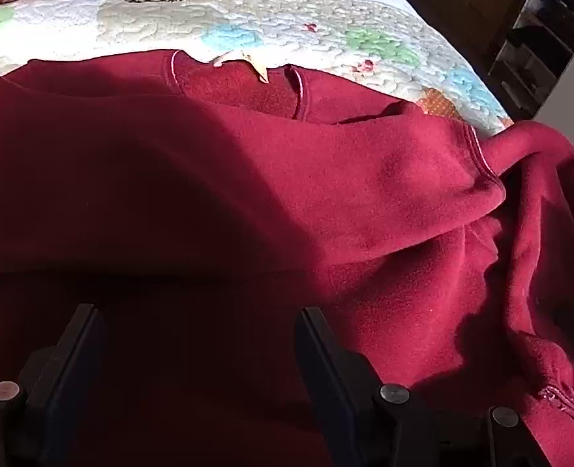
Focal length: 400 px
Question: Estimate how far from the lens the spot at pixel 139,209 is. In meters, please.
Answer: approx. 0.176 meters

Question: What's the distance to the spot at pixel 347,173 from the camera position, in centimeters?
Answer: approx. 24.8 centimeters

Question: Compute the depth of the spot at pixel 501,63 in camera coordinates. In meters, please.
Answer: approx. 1.886 meters

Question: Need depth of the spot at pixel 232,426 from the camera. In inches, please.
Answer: approx. 5.5 inches

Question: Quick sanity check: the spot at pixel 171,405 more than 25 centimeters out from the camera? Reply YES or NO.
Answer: NO

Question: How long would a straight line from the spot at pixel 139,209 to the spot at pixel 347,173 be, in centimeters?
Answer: approx. 13.1 centimeters

